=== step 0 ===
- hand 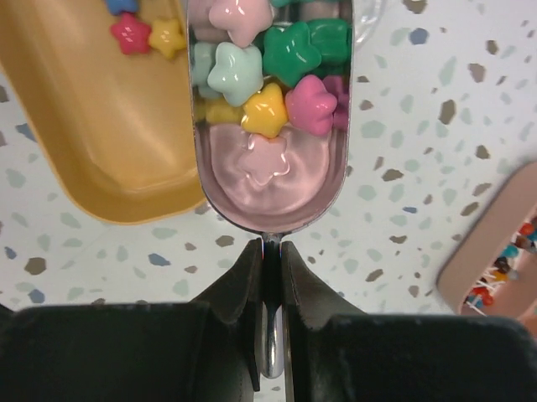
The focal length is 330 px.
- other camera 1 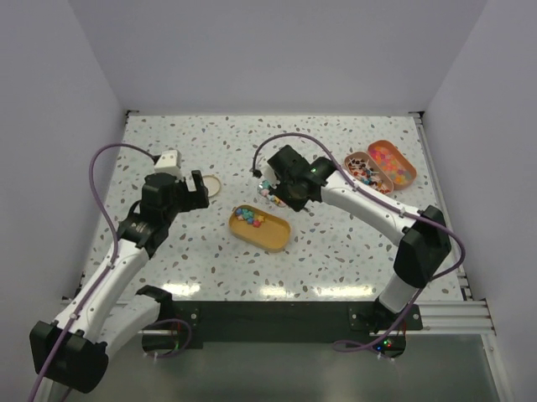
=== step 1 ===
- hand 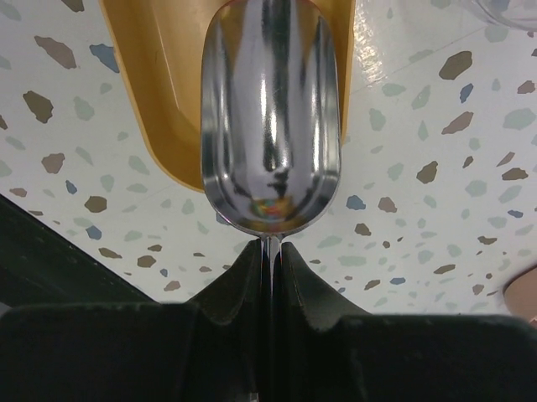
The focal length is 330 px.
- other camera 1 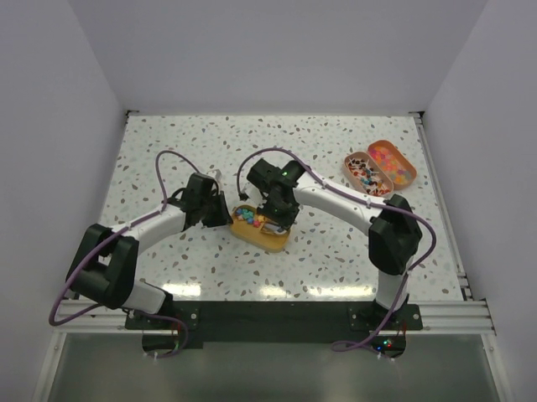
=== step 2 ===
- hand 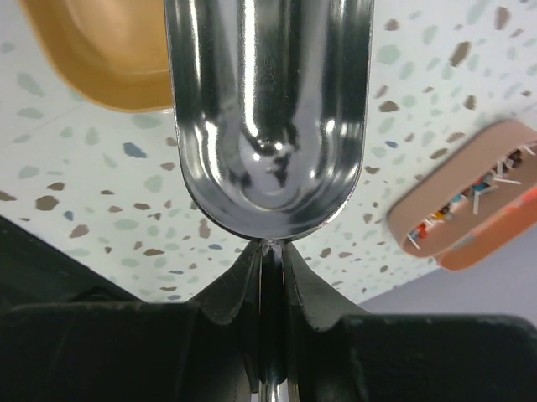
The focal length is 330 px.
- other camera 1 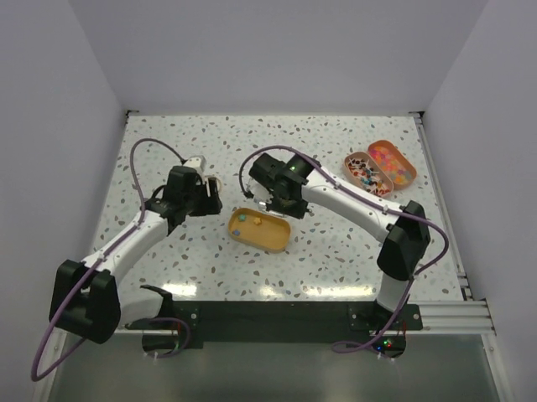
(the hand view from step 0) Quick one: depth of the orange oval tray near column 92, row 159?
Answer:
238 mm
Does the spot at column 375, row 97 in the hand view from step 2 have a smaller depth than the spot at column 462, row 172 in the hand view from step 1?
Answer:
nope
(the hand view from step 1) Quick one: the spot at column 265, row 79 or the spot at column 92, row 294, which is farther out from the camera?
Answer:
the spot at column 92, row 294
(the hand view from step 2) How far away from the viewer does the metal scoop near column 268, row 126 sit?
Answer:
117 mm
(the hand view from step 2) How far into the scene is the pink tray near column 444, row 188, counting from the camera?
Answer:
360 mm
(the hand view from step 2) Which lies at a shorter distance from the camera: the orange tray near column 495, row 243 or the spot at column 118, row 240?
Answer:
the spot at column 118, row 240
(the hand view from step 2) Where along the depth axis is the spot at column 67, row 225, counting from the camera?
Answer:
292 mm
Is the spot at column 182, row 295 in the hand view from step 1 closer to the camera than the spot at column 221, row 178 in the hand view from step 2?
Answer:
nope
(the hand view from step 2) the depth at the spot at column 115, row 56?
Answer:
206 mm
